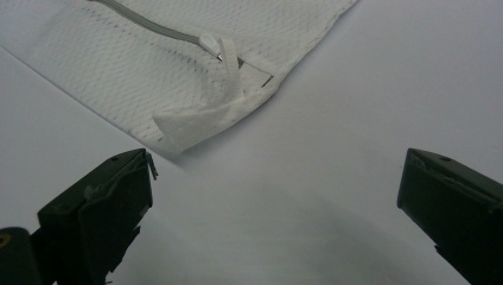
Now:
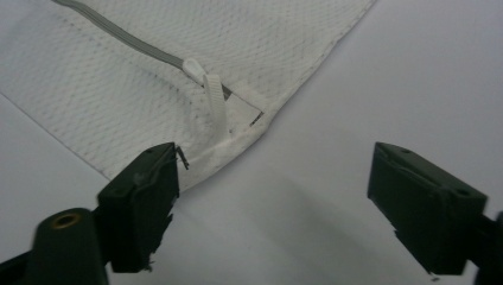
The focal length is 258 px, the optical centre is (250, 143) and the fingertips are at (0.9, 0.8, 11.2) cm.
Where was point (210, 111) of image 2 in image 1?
[225, 75]
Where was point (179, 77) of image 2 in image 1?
[196, 51]
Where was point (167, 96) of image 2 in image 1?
[186, 68]
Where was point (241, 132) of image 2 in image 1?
[253, 92]
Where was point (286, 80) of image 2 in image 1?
[293, 49]
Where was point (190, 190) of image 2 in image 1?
[208, 141]
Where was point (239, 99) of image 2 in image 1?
[250, 66]
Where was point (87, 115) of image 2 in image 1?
[114, 88]
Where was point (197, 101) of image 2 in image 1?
[213, 69]
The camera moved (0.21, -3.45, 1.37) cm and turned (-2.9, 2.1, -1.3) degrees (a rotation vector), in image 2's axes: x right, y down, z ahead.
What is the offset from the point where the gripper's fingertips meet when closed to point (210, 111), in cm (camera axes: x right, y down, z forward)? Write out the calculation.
Same point in image 1: (225, 75)
Lens distortion: small
With the camera's turn undone = (225, 75) rotated by (2.9, -2.1, 1.3) degrees = (217, 60)
Disparity in y = 60 - 111 = -51 px
Pixels from centre = 60 - 143 = -83 px
Depth = (focal length · move down - pixels from centre · move ahead) / disparity = (258 · (-3.45) - (-83) · 1.37) / (-51) = (-890.1 - (-113.71)) / (-51) = -776.39 / (-51) = 15.2 cm
Right of the camera = (x - centre x) · depth / focal length = (210 - 250) · 15.2 / 258 = -2.4 cm
Down from the camera = (y - centre y) · depth / focal length = (111 - 143) · 15.2 / 258 = -1.9 cm
From the fingertips = (right, down, depth) - fingertips = (-2.4, -1.9, 15.2) - (0.9, 0.8, 11.2) = (-3.3, -2.7, 4.0) cm
Would closing now pinch that exact spot? no
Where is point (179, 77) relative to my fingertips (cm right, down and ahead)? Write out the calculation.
Same point in image 1: (196, 51)
Lens distortion: small
With the camera's turn undone = (196, 51) rotated by (2.9, -2.1, 1.3) degrees = (187, 34)
Disparity in y = 34 - 77 = -43 px
Pixels from centre = 34 - 143 = -109 px
Depth = (focal length · move down - pixels from centre · move ahead) / disparity = (258 · (-3.45) - (-109) · 1.37) / (-43) = (-890.1 - (-149.33)) / (-43) = -740.77 / (-43) = 17.2 cm
Right of the camera = (x - centre x) · depth / focal length = (179 - 250) · 17.2 / 258 = -4.7 cm
Down from the camera = (y - centre y) · depth / focal length = (77 - 143) · 17.2 / 258 = -4.4 cm
From the fingertips = (right, down, depth) - fingertips = (-4.7, -4.4, 17.2) - (0.9, 0.8, 11.2) = (-5.6, -5.2, 6.0) cm
Would closing now pinch that exact spot? no
